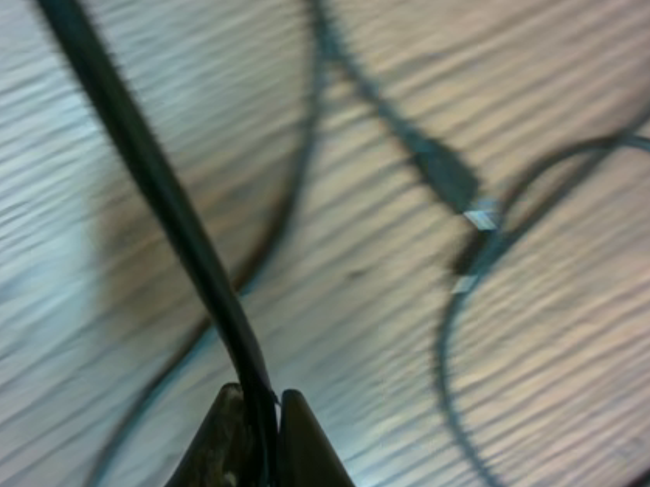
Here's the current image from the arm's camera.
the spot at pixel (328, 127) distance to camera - 18 cm
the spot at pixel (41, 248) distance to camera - 16 cm
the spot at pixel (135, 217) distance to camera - 17 cm
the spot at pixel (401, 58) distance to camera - 19 cm
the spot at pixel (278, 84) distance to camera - 18 cm
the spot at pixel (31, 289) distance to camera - 16 cm
